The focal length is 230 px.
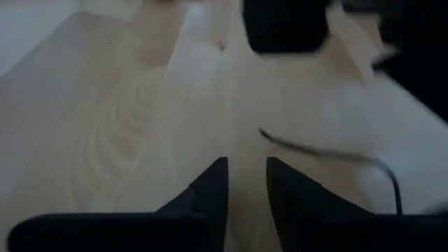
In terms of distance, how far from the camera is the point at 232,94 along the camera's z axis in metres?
0.159

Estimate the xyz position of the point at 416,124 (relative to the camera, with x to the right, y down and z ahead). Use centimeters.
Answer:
(15.1, -0.2, 18.0)

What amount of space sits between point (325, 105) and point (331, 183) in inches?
2.67

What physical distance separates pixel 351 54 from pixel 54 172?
26.6 centimetres

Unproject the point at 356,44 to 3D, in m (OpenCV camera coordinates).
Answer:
(0.146, -0.093, 0.255)

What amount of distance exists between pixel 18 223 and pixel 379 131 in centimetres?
20.9

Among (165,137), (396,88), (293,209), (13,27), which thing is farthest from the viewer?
(396,88)

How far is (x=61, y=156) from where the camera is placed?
0.106m

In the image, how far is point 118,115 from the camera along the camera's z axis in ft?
0.423

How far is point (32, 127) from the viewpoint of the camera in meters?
0.113

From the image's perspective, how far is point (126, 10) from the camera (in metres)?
0.205

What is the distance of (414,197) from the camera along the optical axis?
0.132 metres

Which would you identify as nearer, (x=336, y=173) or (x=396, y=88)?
(x=336, y=173)

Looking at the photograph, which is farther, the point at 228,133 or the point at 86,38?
the point at 86,38

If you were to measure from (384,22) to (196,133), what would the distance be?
10.6 cm

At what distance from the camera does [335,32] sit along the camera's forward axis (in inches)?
10.48

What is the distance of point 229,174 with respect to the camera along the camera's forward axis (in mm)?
118

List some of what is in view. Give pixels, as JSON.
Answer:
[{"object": "loose thin strand", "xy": [315, 154]}]
